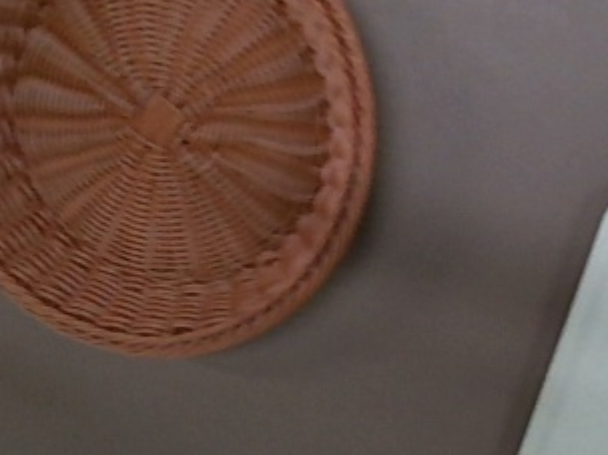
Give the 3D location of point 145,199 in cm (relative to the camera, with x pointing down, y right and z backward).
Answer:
(-1.8, -10.4, -54.1)

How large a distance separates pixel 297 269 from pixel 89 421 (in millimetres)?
224

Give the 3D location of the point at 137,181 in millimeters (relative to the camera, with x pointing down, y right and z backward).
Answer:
(-30, -109, -540)

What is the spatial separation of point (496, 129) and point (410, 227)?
86mm

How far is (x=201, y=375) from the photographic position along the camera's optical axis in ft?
1.874

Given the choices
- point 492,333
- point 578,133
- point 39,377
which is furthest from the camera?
point 39,377

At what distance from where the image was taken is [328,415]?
0.553 m

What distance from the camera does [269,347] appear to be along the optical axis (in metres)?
0.554

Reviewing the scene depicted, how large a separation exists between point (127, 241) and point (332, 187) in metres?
0.155

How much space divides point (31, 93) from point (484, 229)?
31.6 cm

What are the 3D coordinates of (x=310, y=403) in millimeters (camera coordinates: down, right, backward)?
(126, 5, -555)

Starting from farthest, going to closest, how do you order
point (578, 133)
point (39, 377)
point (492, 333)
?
point (39, 377) > point (492, 333) > point (578, 133)

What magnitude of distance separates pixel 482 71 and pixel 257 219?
0.175 meters

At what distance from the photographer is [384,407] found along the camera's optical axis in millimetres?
542

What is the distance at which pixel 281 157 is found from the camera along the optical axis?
51.3 centimetres

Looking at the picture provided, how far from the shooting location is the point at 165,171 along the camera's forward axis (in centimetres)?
53.3

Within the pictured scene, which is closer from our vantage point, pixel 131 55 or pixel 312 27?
pixel 312 27

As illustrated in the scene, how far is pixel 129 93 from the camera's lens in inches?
20.88

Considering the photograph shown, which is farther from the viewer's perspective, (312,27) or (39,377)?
(39,377)

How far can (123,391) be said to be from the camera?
1.934ft

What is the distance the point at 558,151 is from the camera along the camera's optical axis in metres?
0.481

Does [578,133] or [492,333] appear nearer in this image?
[578,133]

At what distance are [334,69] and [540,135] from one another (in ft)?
0.449
